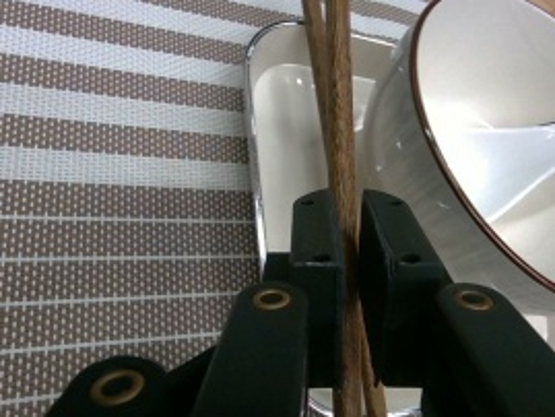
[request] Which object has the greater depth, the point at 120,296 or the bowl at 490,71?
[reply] The bowl at 490,71
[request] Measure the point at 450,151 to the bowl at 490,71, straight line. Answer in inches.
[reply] 1.5 inches
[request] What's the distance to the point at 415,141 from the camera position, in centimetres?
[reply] 11.9 centimetres
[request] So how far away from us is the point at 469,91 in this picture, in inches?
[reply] 7.1 inches
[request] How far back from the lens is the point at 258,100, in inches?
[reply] 7.1 inches
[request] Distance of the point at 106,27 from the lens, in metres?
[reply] 0.169 metres
